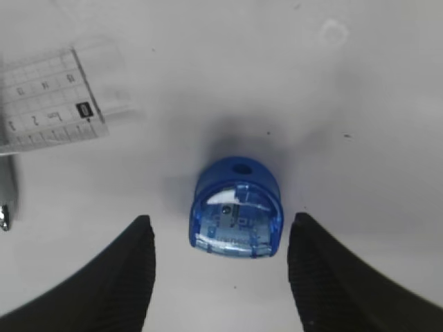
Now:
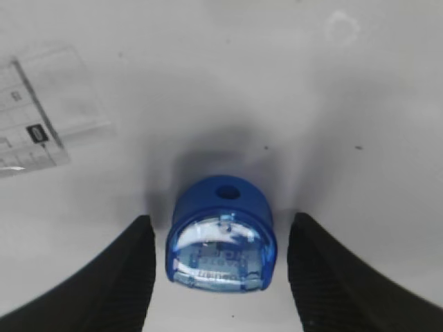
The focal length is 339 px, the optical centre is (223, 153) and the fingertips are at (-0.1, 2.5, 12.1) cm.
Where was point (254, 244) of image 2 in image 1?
[264, 213]
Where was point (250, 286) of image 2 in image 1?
[260, 252]
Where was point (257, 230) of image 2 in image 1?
[267, 201]
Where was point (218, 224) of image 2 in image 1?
[235, 194]
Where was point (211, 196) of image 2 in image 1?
[228, 171]
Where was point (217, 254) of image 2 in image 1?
[233, 221]
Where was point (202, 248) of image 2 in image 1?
[220, 216]
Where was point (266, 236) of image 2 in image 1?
[275, 207]
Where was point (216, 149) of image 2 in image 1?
[232, 134]
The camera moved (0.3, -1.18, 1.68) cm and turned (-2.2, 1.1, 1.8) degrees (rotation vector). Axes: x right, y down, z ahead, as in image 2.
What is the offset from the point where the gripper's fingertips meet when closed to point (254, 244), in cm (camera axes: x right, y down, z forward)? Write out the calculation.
Same point in image 1: (264, 213)
Lens distortion: small
Without the rotation = (264, 213) rotated by (2.2, -1.1, -1.8) degrees = (259, 198)
Parallax in y = 198 - 244 = -46 px
Pixels from centre = 198 - 153 = 45 px
Depth = (focal length × move down - pixels from centre × move ahead) / parallax = (339 × (-1.18) - 45 × 1.68) / (-46) = (-400.02 - 75.6) / (-46) = -475.62 / (-46) = 10.3 cm
Right of the camera = (x - centre x) × depth / focal length = (254 - 223) × 10.3 / 339 = 0.9 cm
Down from the camera = (y - centre y) × depth / focal length = (244 - 153) × 10.3 / 339 = 2.8 cm
From the fingertips = (right, down, depth) - fingertips = (0.9, 2.8, 10.3) - (-0.1, 2.5, 12.1) = (1.0, 0.3, -1.8) cm
Between the fingers? yes
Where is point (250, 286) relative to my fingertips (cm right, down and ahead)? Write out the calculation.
Same point in image 1: (260, 252)
Lens distortion: small
Without the rotation = (260, 252) rotated by (2.2, -1.1, -1.8) degrees = (256, 237)
Parallax in y = 237 - 286 = -49 px
Pixels from centre = 237 - 153 = 84 px
Depth = (focal length × move down - pixels from centre × move ahead) / parallax = (339 × (-1.18) - 84 × 1.68) / (-49) = (-400.02 - 141.12) / (-49) = -541.14 / (-49) = 11.0 cm
Right of the camera = (x - centre x) × depth / focal length = (250 - 223) × 11.0 / 339 = 0.9 cm
Down from the camera = (y - centre y) × depth / focal length = (286 - 153) × 11.0 / 339 = 4.3 cm
From the fingertips = (right, down, depth) - fingertips = (0.9, 4.3, 11.0) - (-0.1, 2.5, 12.1) = (1.0, 1.8, -1.1) cm
Between the fingers? maybe
